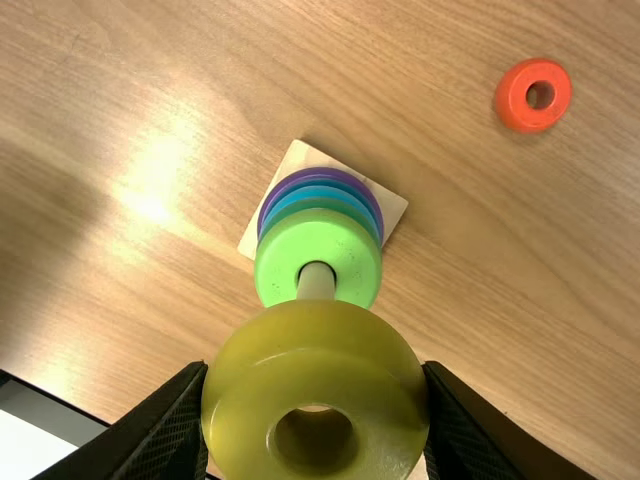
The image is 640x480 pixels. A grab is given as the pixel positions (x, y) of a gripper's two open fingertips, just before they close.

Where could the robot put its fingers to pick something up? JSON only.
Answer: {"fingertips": [[520, 43], [528, 148]]}

